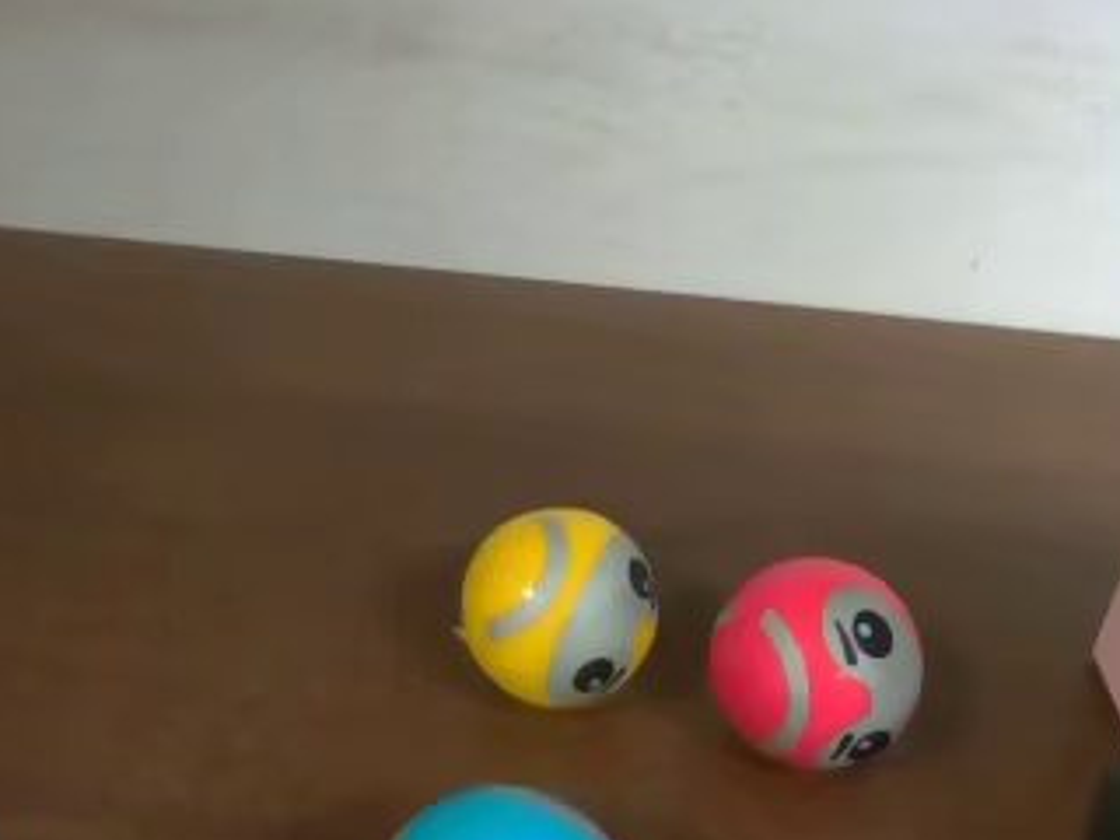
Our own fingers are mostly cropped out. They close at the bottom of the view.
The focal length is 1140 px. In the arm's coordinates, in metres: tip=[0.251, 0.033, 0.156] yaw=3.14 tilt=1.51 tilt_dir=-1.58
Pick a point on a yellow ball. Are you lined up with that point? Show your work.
Yellow ball: at (561, 600)
Where the gripper would land, going straight down: below the image
Gap right in the image ≈ 0.009 m
Gap up in the image ≈ 0.189 m
Image right, in the arm's axes = (cos(yaw), sin(yaw)) = (cos(3.14), sin(3.14)) = (-1.000, 0.002)
Image up, in the arm's axes = (-sin(yaw), cos(yaw)) = (-0.002, -1.000)
Move = gap right * image right + gap up * image up = 0.009 * (-1.000, 0.002) + 0.189 * (-0.002, -1.000) = (-0.009, -0.189) m
Goal = tip + move = (0.251, 0.033) + (-0.009, -0.189) = (0.242, -0.156) m
Distance to move = sqrt((-0.009)^2 + (-0.189)^2) = 0.189 m
Lined up (within 0.02 m)? 0.189 >= 0.02, so no
